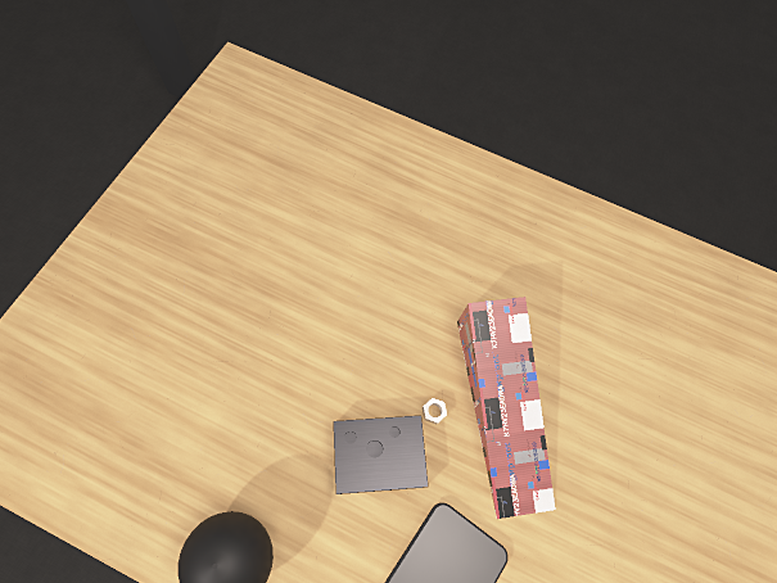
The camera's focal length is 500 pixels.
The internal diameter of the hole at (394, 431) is 0.9 cm.
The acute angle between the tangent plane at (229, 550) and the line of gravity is 68 deg.
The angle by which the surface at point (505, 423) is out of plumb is 74 deg.
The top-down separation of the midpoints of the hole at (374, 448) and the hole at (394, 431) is 2.2 cm.
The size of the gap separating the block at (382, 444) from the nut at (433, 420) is 0.5 cm.
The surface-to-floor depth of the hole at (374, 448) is 0.5 cm.
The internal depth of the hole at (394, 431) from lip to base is 0.3 cm.
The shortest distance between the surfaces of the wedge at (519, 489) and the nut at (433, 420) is 2.8 cm.
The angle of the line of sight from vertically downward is 23 deg.
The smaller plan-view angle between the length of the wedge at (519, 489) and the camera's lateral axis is 82 deg.
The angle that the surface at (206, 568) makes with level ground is 11 deg.
